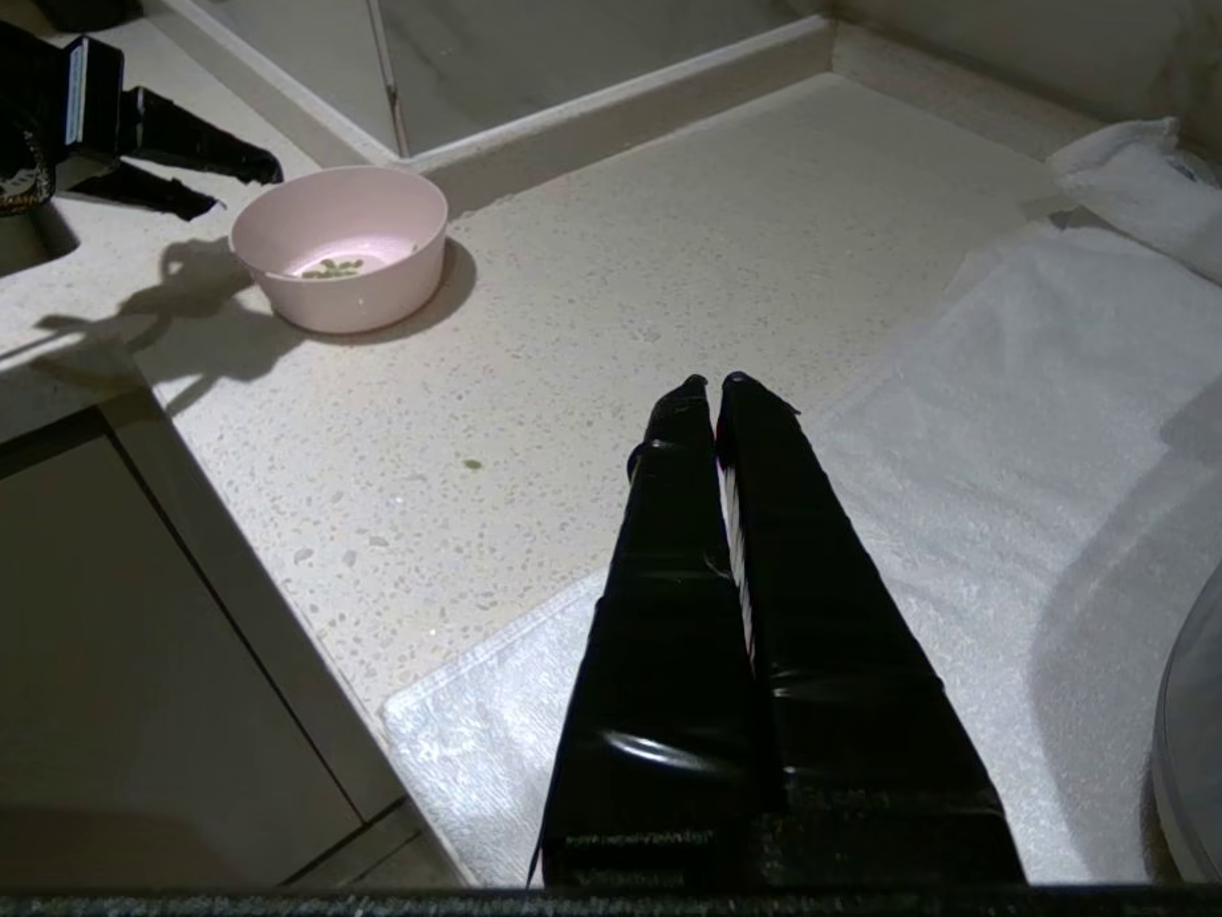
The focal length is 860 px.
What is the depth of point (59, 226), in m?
0.569
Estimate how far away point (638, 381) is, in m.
0.453
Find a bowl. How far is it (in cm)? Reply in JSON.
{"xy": [337, 242], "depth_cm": 54.1}
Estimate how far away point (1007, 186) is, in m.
0.595
